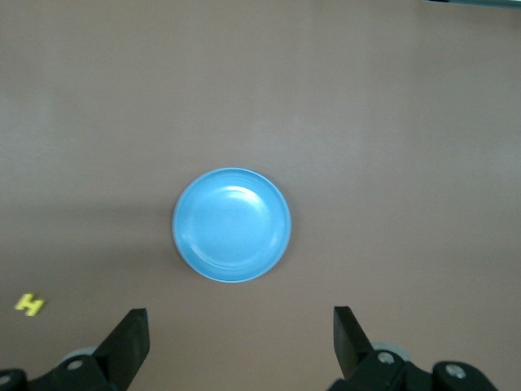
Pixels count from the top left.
* **fingertip distance (the blue plate at (232, 220)):** 39.5 cm
